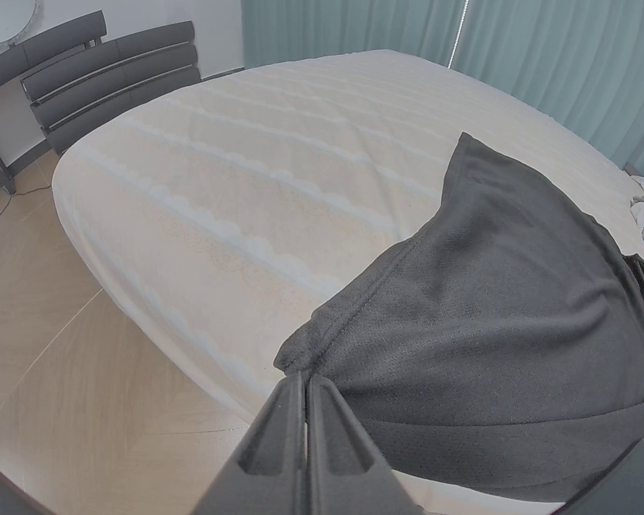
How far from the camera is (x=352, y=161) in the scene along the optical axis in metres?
0.243

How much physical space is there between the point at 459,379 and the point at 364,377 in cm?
5.5

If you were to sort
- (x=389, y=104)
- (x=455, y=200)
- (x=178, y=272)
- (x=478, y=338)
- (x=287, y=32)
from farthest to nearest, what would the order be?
(x=287, y=32)
(x=389, y=104)
(x=455, y=200)
(x=178, y=272)
(x=478, y=338)

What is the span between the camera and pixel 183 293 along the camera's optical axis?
0.150 metres

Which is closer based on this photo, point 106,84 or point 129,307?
point 129,307

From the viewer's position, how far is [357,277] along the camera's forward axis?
151 mm

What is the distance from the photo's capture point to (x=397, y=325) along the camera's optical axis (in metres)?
0.128

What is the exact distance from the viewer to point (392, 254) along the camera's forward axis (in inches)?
6.35

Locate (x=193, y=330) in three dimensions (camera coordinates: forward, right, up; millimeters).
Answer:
(146, -85, -49)

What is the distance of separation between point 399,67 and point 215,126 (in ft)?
2.476

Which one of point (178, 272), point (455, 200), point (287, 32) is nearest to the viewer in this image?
point (178, 272)

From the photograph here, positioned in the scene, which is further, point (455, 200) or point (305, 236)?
point (455, 200)

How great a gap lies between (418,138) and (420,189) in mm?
128

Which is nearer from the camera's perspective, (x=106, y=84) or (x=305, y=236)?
(x=305, y=236)

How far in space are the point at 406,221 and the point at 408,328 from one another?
0.100 meters

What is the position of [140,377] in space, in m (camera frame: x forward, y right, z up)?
(0.443, -0.415, -0.282)

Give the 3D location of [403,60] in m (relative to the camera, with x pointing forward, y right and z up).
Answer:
(0.822, 0.352, 0.817)

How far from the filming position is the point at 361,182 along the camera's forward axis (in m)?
0.222

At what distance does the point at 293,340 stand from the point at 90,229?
0.809ft

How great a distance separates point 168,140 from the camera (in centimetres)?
24.0

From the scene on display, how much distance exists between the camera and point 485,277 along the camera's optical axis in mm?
157

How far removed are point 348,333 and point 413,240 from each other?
3.32 inches

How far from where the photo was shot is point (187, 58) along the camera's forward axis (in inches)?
51.78
